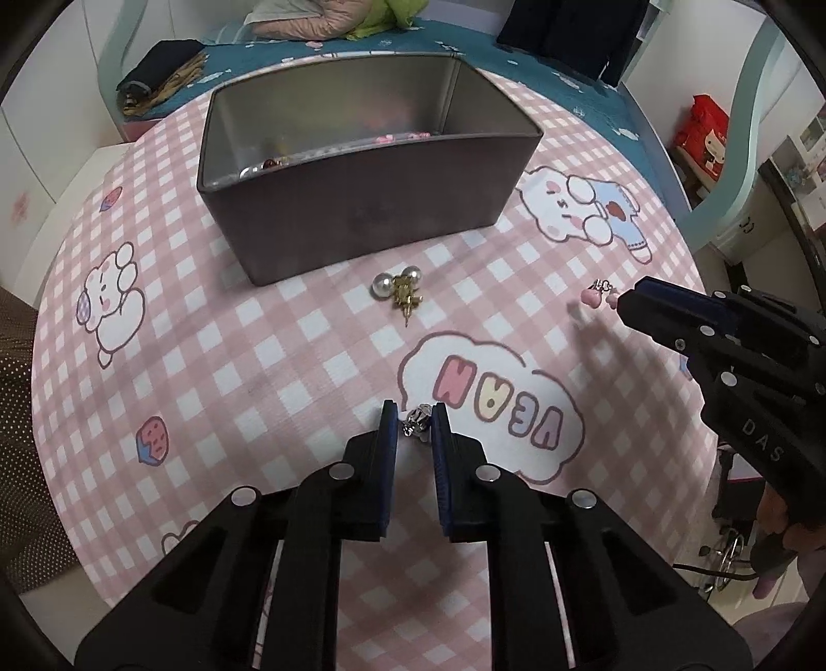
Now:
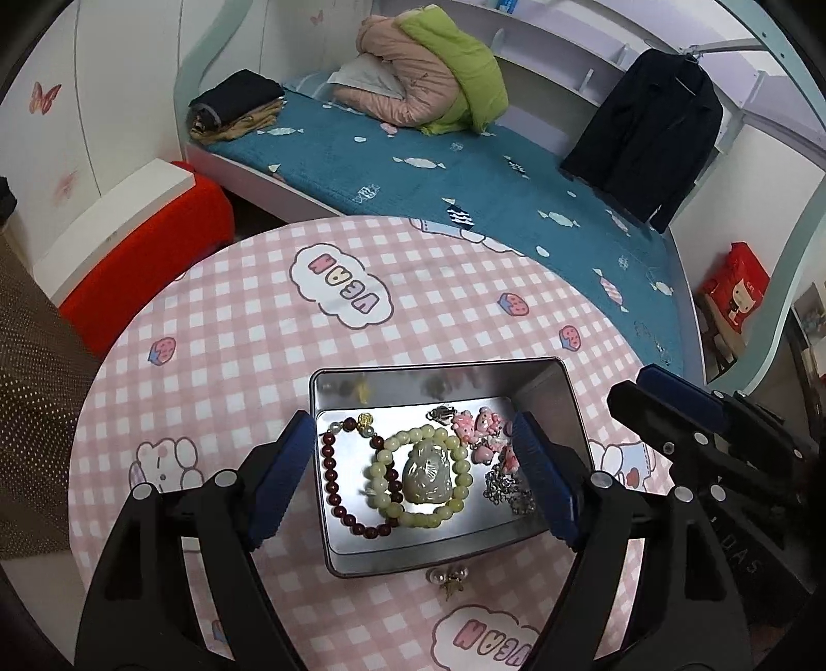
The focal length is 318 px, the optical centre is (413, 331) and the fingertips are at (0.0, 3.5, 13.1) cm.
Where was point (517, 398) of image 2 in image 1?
[444, 127]
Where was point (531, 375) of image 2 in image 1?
[439, 77]
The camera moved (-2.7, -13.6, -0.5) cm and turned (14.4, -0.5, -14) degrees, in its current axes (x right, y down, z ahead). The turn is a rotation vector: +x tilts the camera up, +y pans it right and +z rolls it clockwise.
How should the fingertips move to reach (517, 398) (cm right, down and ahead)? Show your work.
Same point in image 1: (444, 127)
Lens distortion: too large to triangulate
Depth by eye ≈ 21.5 cm
Right of the camera ≈ 7.5 cm
Down from the camera ≈ 4.8 cm
From the fingertips = (right, down, depth) − fingertips = (7.5, 4.8, 21.5) − (0.0, 3.5, 13.1) = (7.5, 1.3, 8.4) cm
If I closed now, would that point be between the fingertips? no
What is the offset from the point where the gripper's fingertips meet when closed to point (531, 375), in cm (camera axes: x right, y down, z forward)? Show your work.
Same point in image 1: (439, 77)
Lens distortion: too large to triangulate
Depth by eye ≈ 19.1 cm
Right of the camera ≈ 7.5 cm
Down from the camera ≈ 2.8 cm
From the fingertips = (right, down, depth) − fingertips = (7.5, 2.8, 19.1) − (0.0, 3.5, 13.1) = (7.5, -0.7, 6.0) cm
If I closed now, would that point be between the fingertips? no
